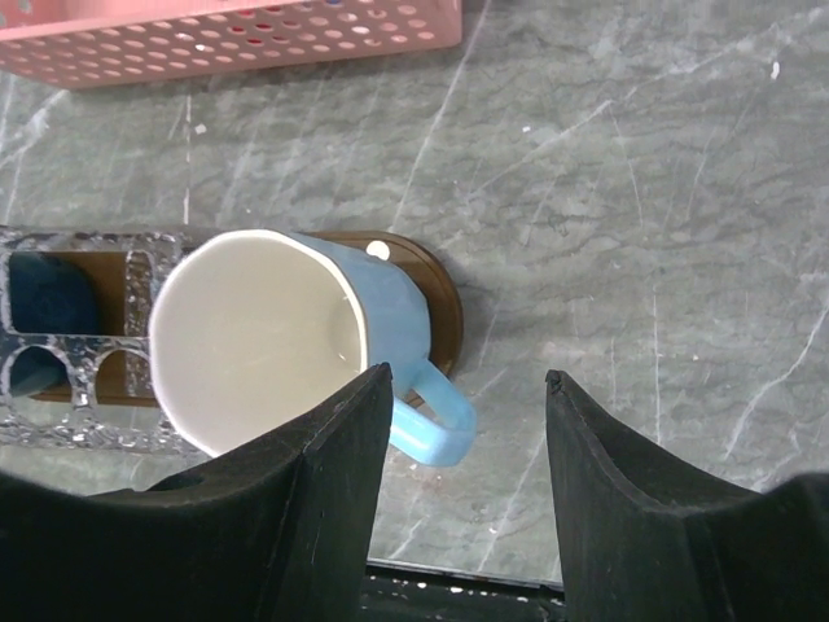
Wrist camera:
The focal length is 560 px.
> If something is placed just left of the light blue mug at [284, 310] in the picture, is it on the side of the light blue mug at [284, 310] that faces the dark blue mug at [55, 307]?
a. yes
b. no
a
> If the frame were rotated by two half-turns, where would the light blue mug at [284, 310] sit relative to the dark blue mug at [55, 307], left or right?
a. right
b. left
a
